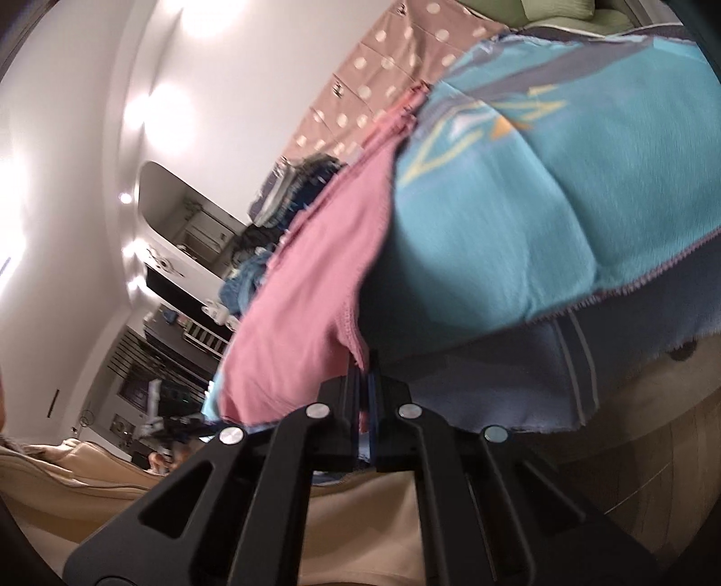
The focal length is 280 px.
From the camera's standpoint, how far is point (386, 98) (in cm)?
106.8

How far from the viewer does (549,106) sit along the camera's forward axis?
0.388 ft

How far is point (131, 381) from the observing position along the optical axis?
3719mm

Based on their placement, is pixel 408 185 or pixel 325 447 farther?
pixel 408 185

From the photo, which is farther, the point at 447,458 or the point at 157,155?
the point at 157,155

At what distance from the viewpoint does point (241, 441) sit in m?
0.07

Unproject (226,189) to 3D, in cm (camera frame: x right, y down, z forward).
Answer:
(-111.8, -80.7, 203.7)

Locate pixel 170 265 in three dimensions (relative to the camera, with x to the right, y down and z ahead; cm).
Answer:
(-264.7, -28.9, 321.4)

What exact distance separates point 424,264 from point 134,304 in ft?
18.81

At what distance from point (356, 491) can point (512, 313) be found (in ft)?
0.63

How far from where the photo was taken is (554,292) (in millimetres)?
86

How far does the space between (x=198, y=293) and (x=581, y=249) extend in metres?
4.15

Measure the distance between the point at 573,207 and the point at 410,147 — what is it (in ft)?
0.61

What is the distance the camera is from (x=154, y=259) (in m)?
3.18

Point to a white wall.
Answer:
(67, 225)

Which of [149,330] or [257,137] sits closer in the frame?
[257,137]

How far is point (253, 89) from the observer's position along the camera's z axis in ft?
4.54

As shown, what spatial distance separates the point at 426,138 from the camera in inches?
8.38
